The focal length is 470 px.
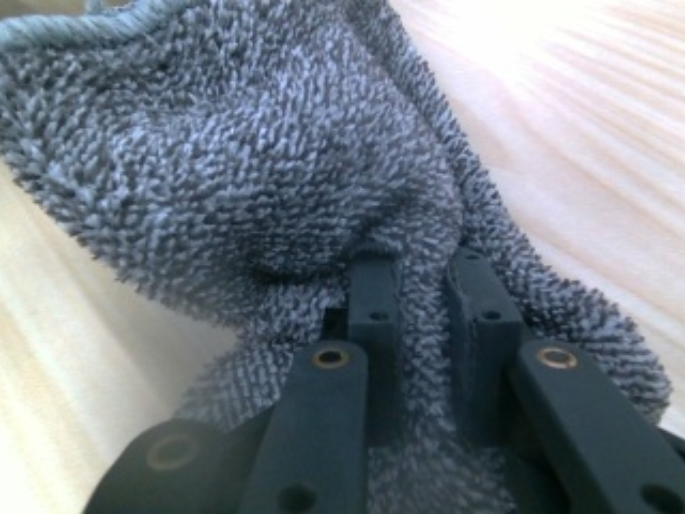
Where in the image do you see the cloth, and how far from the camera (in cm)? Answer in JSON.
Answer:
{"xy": [221, 161], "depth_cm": 8.5}

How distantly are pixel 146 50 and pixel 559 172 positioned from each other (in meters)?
0.11

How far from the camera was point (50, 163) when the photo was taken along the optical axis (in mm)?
81

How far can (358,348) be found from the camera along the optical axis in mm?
69

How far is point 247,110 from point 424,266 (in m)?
0.05

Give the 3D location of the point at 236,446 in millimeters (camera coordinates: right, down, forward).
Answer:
(-13, 24, 60)

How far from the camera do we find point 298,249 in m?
0.09

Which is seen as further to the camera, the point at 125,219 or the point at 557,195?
the point at 557,195

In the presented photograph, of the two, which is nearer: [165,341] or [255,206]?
[255,206]

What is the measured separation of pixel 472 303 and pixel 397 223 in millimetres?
25

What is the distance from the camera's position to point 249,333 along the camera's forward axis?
0.09 m

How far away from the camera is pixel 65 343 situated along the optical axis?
0.435 feet

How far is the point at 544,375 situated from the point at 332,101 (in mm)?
63

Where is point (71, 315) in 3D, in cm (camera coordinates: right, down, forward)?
(-7.6, 1.7, 13.6)

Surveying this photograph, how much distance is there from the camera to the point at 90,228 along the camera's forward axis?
8.2 centimetres

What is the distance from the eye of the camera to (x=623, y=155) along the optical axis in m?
0.13

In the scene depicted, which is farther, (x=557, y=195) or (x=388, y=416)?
(x=557, y=195)

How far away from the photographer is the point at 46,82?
0.273 feet
